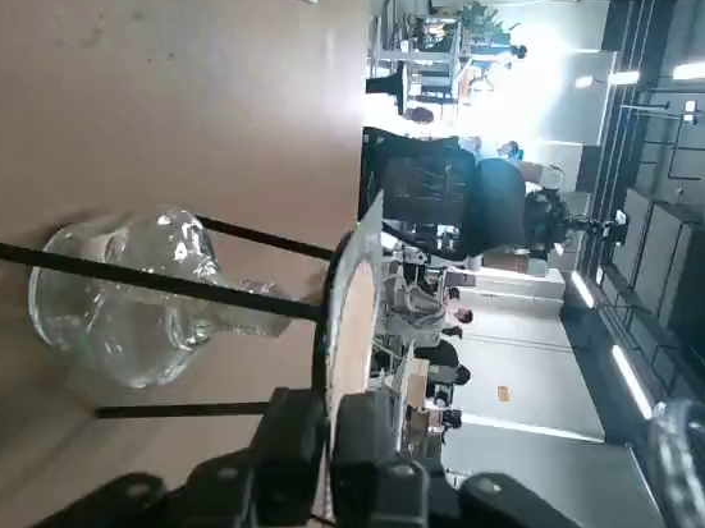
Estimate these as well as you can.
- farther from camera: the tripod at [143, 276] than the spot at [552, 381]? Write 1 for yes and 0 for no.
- 0
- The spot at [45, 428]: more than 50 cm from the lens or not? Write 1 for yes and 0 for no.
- 0
